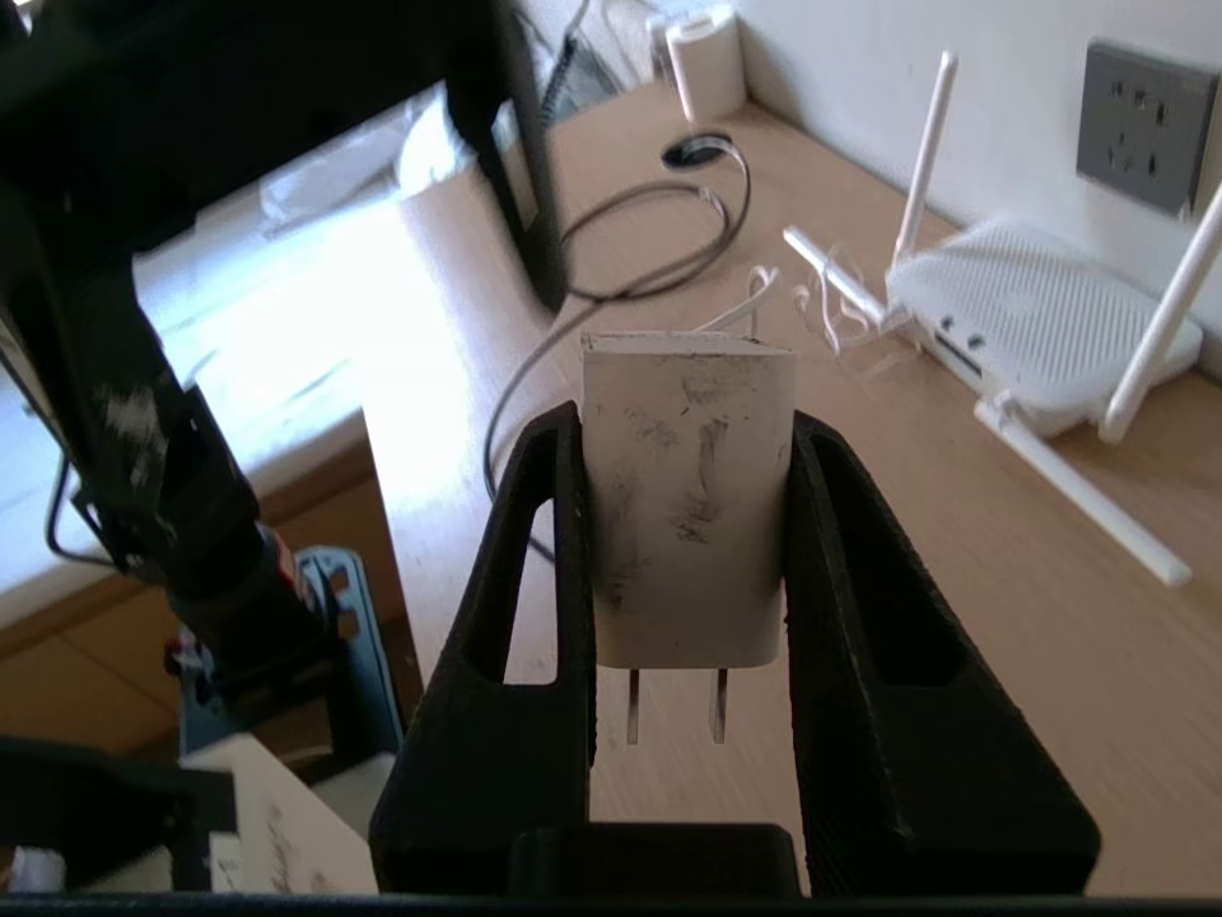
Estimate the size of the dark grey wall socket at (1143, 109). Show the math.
True span ≈ 8.8 cm
Edges: (1126, 197), (1155, 56)
Apparent span = sqrt((1155 - 1126)^2 + (197 - 56)^2) = 144 px
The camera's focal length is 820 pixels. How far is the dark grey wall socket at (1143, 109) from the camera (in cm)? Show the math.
Depth = focal length * true span / apparent span = 820 * 8.8 / 144 = 50.1 cm
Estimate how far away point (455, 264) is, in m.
0.978
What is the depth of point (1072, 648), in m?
0.437
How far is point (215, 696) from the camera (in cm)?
61.1
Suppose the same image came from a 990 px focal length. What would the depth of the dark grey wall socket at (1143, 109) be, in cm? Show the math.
Depth = focal length * true span / apparent span = 990 * 8.8 / 144 = 60.5 cm
